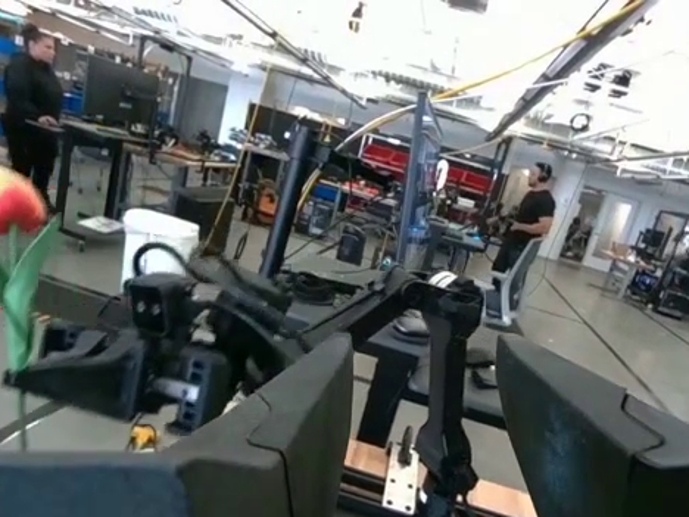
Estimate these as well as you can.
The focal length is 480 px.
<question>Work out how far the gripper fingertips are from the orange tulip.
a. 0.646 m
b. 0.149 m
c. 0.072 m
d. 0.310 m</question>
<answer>d. 0.310 m</answer>
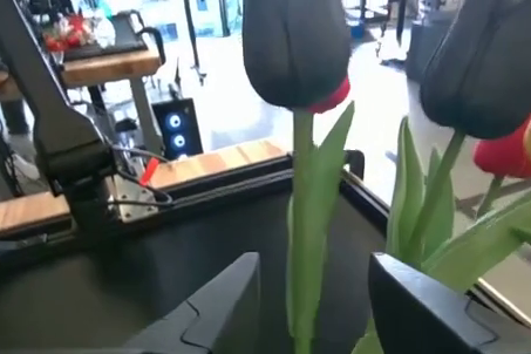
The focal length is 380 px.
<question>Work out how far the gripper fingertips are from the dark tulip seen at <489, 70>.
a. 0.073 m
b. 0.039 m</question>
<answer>a. 0.073 m</answer>
